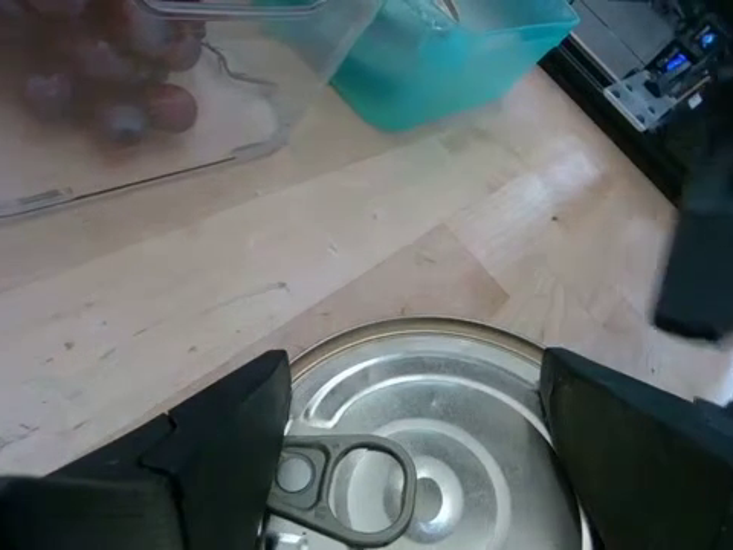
Camera distance of the point at (643, 52) in cm? No need to be exact. Answer: 42 cm.
What is the true 3D distance from the point at (350, 440) to the point at (700, 503) in cm? No need to be exact. Answer: 6 cm.
Would the point at (301, 281) be more than 9 cm from the camera in this shot? Write 1 for yes and 0 for no. Answer: 1
In three-dimensional space, how far apart are the point at (63, 408) and the point at (643, 52) in cm? No need to be exact. Answer: 48 cm.
